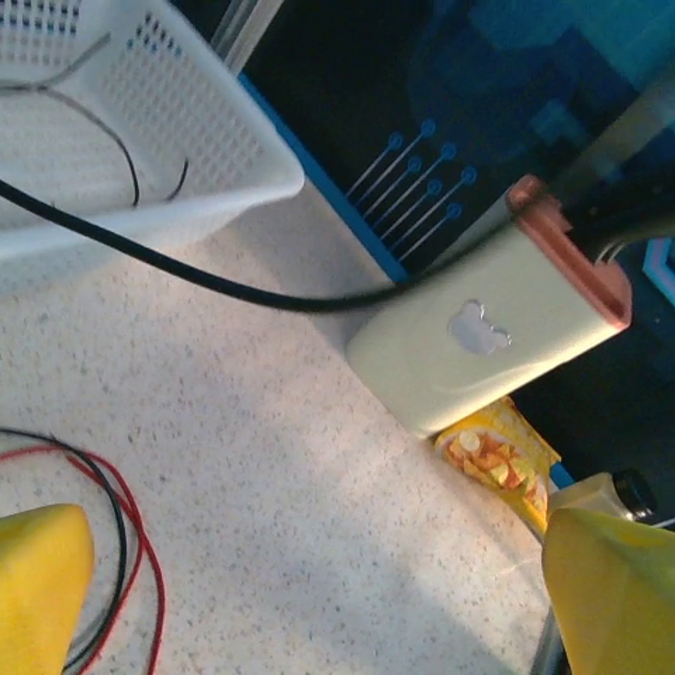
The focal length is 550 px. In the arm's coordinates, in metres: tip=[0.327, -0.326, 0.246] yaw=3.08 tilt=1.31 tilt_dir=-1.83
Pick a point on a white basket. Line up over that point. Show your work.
White basket: at (211, 127)
Spot straight below the gripper: below the image
Offset right in the image ≈ -0.005 m
Offset up in the image ≈ 0.402 m
Image right, in the arm's axes = (cos(yaw), sin(yaw)) = (cos(3.08), sin(3.08)) = (-0.998, 0.062)
Image up, in the arm's axes = (-sin(yaw), cos(yaw)) = (-0.062, -0.998)
Move = offset right × image right + offset up × image up = -0.005 × (-0.998, 0.062) + 0.402 × (-0.062, -0.998) = (-0.020, -0.402) m
Target = tip + move = (0.327, -0.326) + (-0.020, -0.402) = (0.307, -0.728) m
Distance to move = √((-0.020)² + (-0.402)²) = 0.402 m
Lined up before moving (within 0.02 m)? 0.402 ≥ 0.02, so no
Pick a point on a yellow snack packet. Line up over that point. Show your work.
Yellow snack packet: at (498, 456)
Spot straight below the gripper: below the image
Offset right in the image ≈ 0.338 m
Offset up in the image ≈ 0.232 m
Image right, in the arm's axes = (cos(yaw), sin(yaw)) = (cos(3.08), sin(3.08)) = (-0.998, 0.062)
Image up, in the arm's axes = (-sin(yaw), cos(yaw)) = (-0.062, -0.998)
Move = offset right × image right + offset up × image up = 0.338 × (-0.998, 0.062) + 0.232 × (-0.062, -0.998) = (-0.352, -0.211) m
Target = tip + move = (0.327, -0.326) + (-0.352, -0.211) = (-0.025, -0.537) m
Distance to move = √((-0.352)² + (-0.211)²) = 0.410 m
Lined up before moving (within 0.02 m)? 0.410 ≥ 0.02, so no
